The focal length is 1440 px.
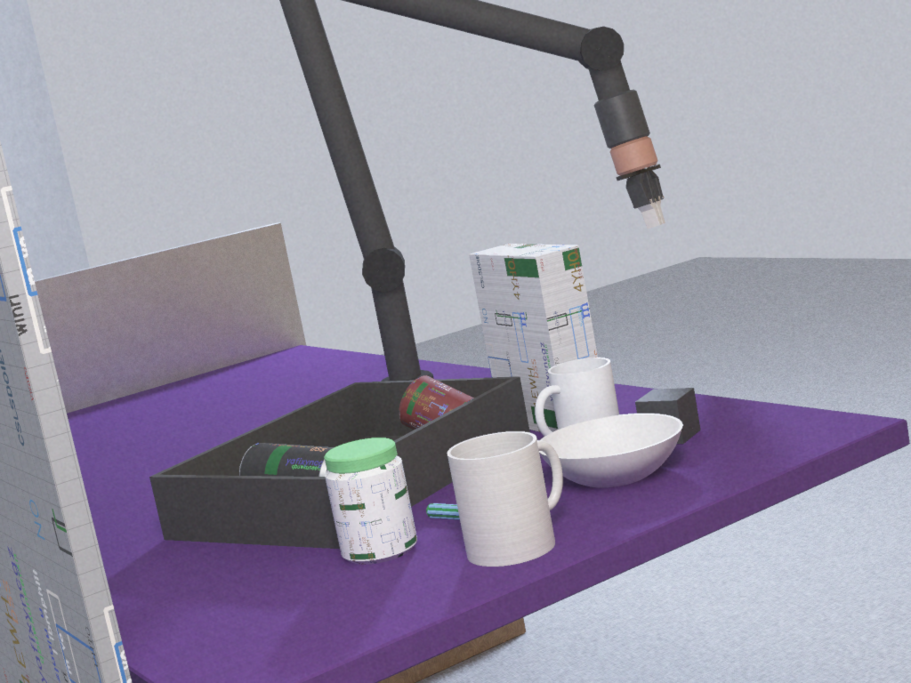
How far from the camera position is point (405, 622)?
1.24m

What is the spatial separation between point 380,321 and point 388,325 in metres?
0.01

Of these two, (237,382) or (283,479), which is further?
(237,382)

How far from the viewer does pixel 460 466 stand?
1.32 meters

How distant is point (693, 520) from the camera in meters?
1.38

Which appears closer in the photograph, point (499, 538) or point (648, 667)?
point (499, 538)

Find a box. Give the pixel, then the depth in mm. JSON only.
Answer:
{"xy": [533, 315], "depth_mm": 1716}

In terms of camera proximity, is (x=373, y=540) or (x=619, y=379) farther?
(x=619, y=379)

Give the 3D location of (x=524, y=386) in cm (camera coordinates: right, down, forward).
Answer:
(8.5, 5.6, 177.7)

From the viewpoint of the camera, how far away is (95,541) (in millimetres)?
1045

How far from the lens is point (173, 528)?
1.60m

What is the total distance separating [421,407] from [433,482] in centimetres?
13.7

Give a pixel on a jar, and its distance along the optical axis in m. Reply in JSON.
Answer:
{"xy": [369, 501], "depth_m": 1.385}

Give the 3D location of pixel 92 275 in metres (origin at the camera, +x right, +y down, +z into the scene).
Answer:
(-0.631, -0.115, 2.494)

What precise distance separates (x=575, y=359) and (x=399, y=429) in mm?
283

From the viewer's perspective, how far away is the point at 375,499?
1386mm

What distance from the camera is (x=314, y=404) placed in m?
1.82

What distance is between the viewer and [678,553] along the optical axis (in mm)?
3501

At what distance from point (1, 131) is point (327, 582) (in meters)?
4.88
